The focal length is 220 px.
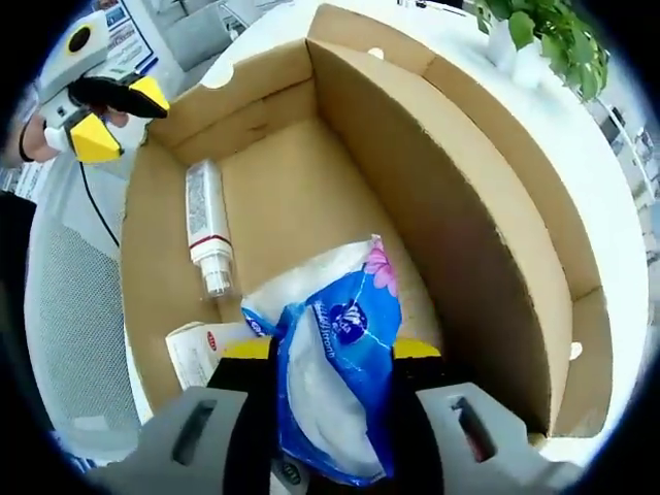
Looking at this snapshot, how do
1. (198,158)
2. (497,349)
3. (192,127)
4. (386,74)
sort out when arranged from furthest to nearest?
1. (198,158)
2. (192,127)
3. (386,74)
4. (497,349)

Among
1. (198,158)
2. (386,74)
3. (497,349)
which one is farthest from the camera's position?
(198,158)

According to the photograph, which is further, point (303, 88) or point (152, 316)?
point (303, 88)

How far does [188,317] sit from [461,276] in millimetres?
154

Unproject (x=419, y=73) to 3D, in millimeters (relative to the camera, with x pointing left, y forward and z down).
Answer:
(-101, 176, -195)

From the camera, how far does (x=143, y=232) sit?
9.5 cm

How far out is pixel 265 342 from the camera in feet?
0.30

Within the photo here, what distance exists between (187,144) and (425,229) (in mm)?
201

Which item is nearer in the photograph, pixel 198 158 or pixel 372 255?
pixel 372 255

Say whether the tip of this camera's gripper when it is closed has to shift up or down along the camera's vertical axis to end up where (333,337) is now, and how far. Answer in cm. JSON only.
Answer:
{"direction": "up", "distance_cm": 2.0}

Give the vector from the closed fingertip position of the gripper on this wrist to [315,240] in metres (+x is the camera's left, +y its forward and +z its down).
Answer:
(0.022, 0.024, -0.058)

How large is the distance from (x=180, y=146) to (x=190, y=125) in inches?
0.93

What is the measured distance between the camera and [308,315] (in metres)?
0.08

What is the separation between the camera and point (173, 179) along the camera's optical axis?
5.59 inches

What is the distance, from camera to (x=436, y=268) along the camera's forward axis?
0.360 feet

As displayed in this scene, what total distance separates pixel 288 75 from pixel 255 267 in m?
0.16

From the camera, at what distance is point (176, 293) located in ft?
0.35

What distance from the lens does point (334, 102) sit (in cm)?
14.0

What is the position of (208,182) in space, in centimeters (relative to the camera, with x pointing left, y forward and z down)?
(9.8, 15.1, -5.0)

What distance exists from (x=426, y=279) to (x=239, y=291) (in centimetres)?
13.1

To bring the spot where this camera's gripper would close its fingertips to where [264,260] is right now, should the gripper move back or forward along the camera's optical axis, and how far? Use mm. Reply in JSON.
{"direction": "forward", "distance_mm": 25}

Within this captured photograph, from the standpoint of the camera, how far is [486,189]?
0.204ft

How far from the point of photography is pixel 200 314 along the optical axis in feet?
0.40

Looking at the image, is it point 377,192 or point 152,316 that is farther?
point 377,192

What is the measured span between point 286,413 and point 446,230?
101mm

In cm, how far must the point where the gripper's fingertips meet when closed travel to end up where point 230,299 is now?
8.9

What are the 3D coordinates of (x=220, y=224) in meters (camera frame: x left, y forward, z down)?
(0.082, 0.147, -0.015)
